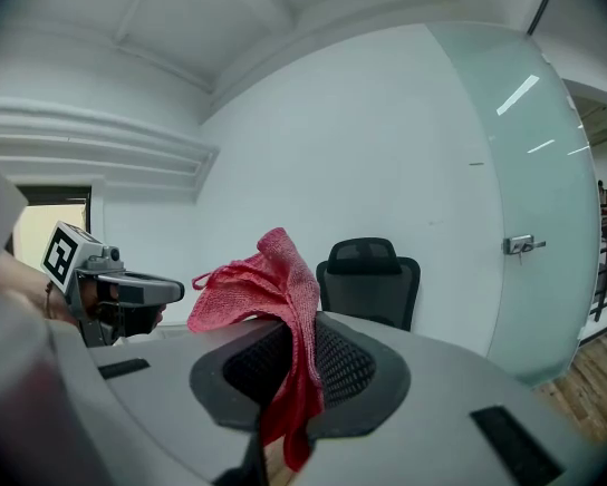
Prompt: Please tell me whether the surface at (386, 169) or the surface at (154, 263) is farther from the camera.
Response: The surface at (154, 263).

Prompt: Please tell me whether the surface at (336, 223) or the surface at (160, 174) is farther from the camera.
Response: The surface at (160, 174).

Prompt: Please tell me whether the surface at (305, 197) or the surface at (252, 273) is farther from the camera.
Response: The surface at (305, 197).

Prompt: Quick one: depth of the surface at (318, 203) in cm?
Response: ~100.6 centimeters.

